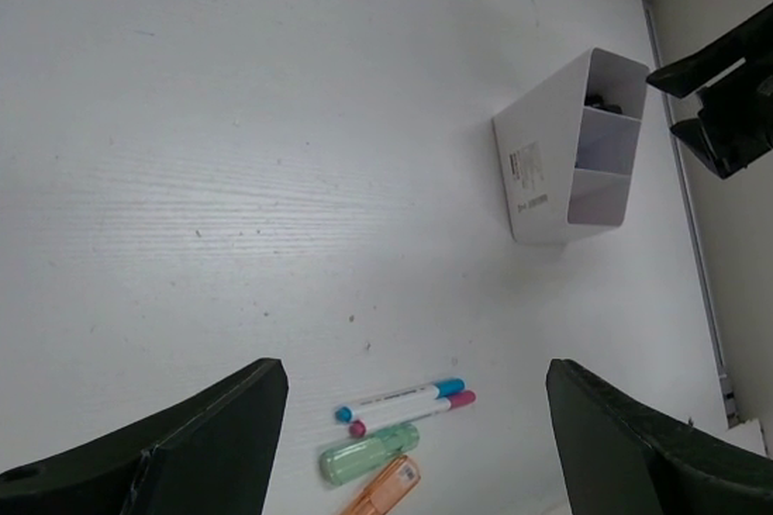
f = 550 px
Operator: Tell me how far the end effector's fingertips are from the blue marker at pixel [427, 393].
Robot: 0.322 m
Operator: Tell me how far the end effector's fingertips are from the orange marker at pixel [399, 477].
Robot: 0.307 m
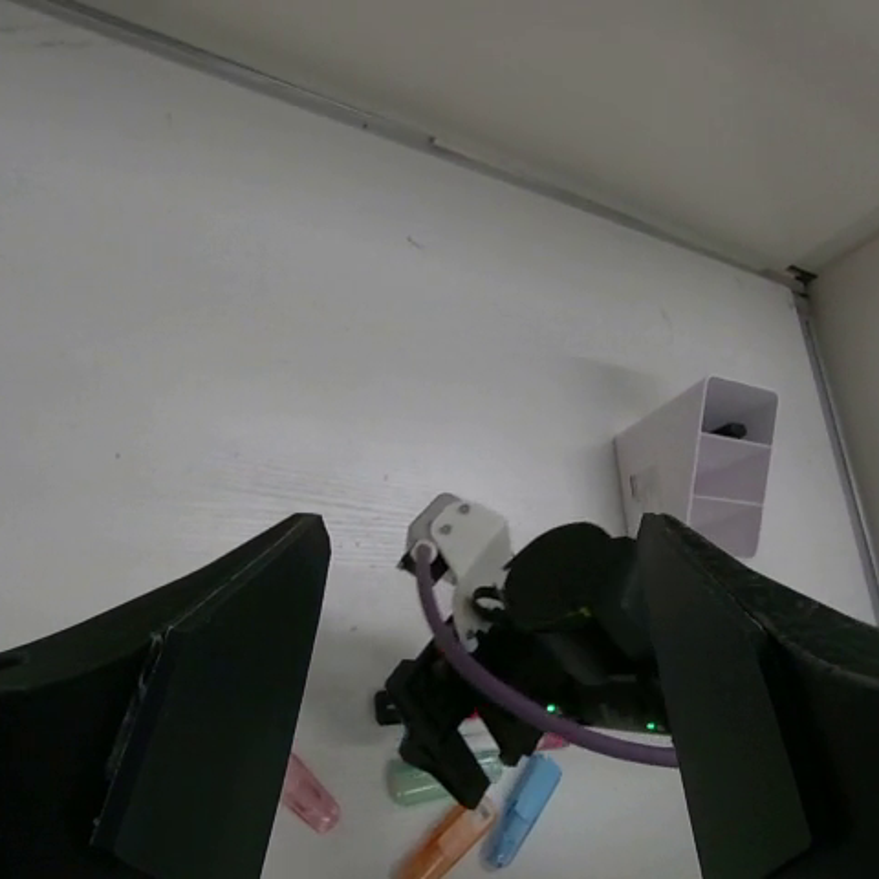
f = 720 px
Operator: Tell me how far the end effector's fingertips are from the orange marker at pixel [460, 828].
Robot: 0.425 m
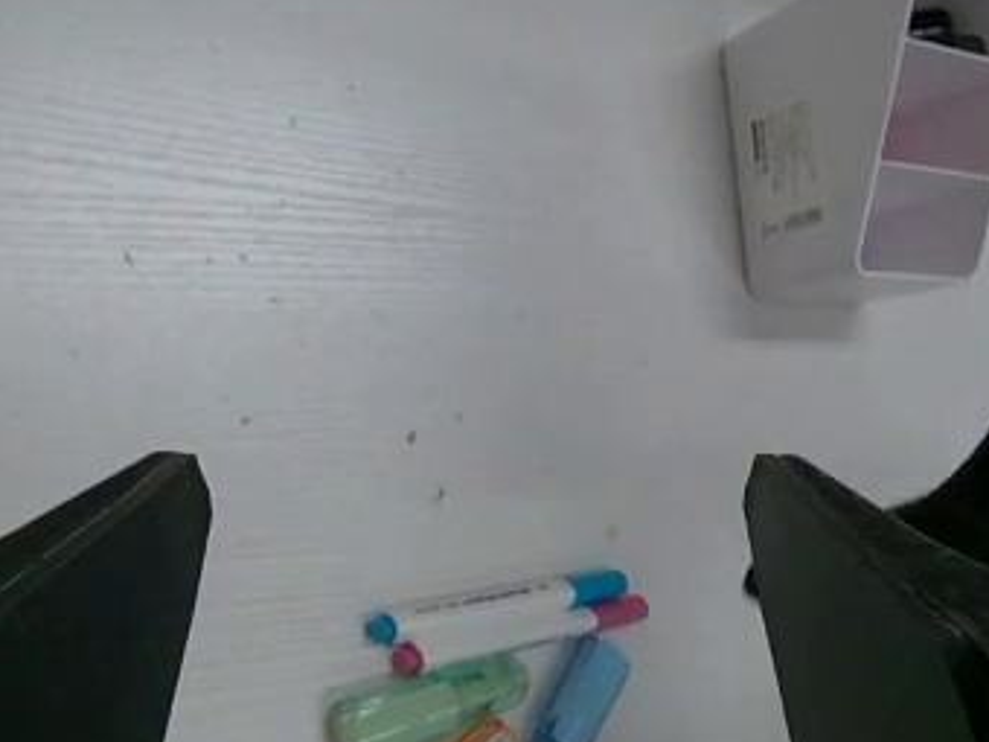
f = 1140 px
Operator: Tell me how far the end effector's fingertips are from the blue marker at pixel [597, 670].
Robot: 0.354 m
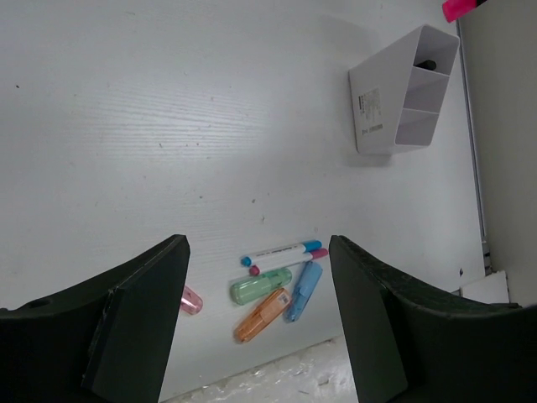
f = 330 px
Operator: Tell me how far the end effector's fingertips are from the orange marker at pixel [271, 308].
Robot: 0.282 m
